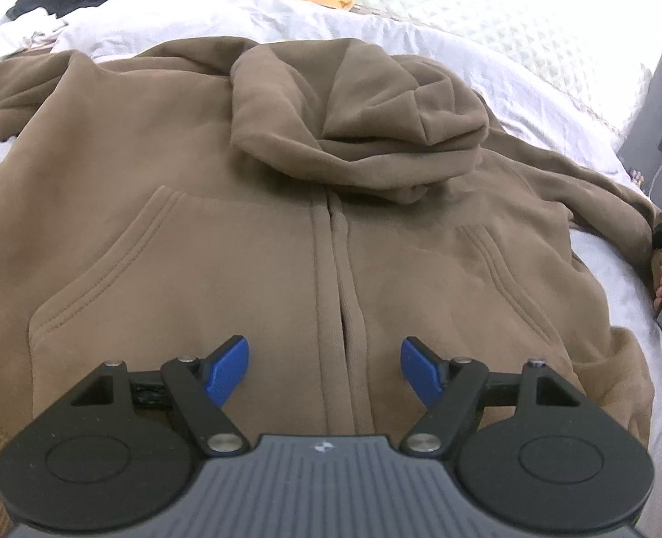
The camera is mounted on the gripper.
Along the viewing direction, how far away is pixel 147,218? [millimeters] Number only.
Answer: 194
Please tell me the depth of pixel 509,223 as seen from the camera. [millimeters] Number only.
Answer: 281
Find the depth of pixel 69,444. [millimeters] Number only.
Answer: 47
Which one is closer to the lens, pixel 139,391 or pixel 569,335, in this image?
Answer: pixel 139,391
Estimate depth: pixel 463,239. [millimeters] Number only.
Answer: 255
